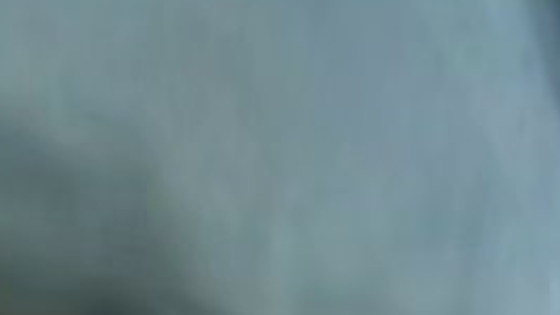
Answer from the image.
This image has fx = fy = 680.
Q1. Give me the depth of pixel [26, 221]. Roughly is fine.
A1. About 8 inches

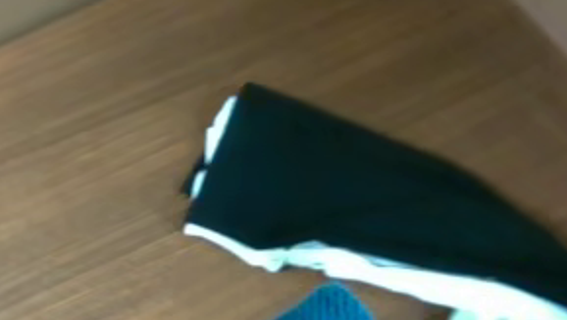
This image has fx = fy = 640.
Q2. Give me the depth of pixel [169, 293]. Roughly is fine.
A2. About 19 inches

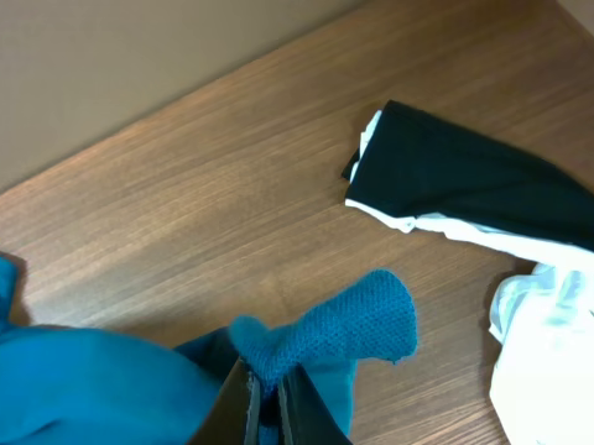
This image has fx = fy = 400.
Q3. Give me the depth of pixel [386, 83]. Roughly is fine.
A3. About 21 inches

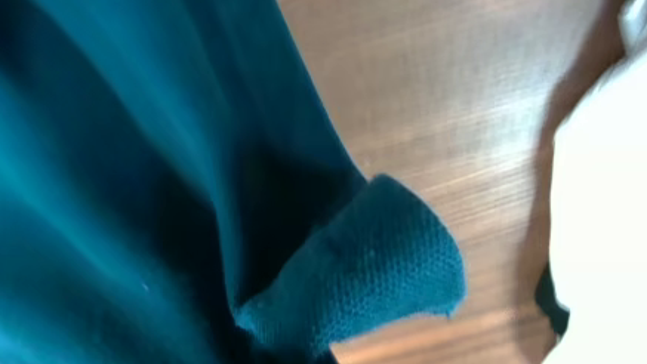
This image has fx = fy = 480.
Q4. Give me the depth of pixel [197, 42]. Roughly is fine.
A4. About 7 inches

